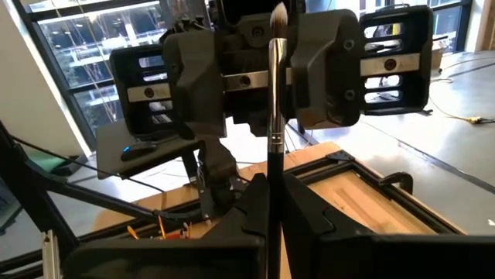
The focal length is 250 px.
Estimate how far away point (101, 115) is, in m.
3.37
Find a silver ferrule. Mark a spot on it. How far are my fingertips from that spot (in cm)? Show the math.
Where the fingertips would meet: pixel (276, 182), depth ≈ 10.9 cm
Silver ferrule: pixel (277, 54), depth ≈ 9.8 cm
Ahead = object depth - fingertip depth = 9.8 - 10.9 = -1.1 cm
Right of the fingertips ≈ -0.1 cm
Down from the fingertips ≈ -5.2 cm
Distance = sqrt(ahead^2 + right^2 + down^2) = sqrt((-1.1)^2 + (-0.1)^2 + (-5.2)^2) = 5.3 cm
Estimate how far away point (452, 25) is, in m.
4.30
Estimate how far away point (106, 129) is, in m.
1.23
